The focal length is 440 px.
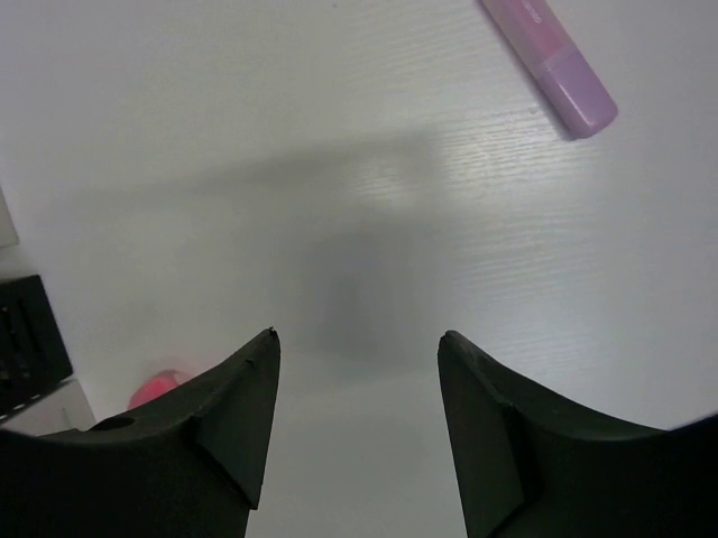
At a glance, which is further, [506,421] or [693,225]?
[693,225]

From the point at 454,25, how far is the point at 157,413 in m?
0.239

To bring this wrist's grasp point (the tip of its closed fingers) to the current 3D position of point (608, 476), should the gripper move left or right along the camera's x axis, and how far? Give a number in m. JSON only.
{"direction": "right", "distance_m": 0.030}

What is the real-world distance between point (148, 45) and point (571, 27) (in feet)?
0.778

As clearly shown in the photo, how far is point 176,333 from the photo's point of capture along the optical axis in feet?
0.975

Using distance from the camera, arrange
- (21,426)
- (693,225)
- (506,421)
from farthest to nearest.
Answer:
(21,426) → (693,225) → (506,421)

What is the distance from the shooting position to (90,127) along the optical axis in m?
0.271

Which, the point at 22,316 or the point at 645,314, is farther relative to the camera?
the point at 22,316

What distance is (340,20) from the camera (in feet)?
0.792

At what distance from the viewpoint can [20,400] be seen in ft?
0.885

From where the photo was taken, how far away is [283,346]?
29.1 cm

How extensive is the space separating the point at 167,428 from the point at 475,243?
0.219 meters

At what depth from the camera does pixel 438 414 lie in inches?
11.40

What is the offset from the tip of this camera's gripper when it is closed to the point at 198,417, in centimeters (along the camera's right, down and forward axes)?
(-2.7, 0.3, -7.2)

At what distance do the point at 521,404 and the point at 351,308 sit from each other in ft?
0.655

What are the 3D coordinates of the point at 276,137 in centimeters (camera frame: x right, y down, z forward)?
(-5.3, -8.1, 26.0)

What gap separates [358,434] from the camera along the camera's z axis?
30.0 cm

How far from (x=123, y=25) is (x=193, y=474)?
11.01 inches

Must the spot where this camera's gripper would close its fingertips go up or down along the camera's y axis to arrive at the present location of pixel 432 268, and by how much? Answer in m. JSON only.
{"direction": "up", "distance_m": 0.025}

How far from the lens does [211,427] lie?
0.262ft

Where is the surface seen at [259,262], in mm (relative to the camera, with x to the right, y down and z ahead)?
(-68, -7, 279)

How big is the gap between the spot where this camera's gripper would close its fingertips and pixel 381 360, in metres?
0.141

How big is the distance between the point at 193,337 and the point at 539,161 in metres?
0.244

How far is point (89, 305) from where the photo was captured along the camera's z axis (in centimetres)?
30.0

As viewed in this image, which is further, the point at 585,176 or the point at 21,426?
the point at 21,426

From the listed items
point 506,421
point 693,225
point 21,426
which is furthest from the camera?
point 21,426

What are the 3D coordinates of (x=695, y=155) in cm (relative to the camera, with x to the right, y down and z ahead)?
(17.8, -6.5, 23.7)
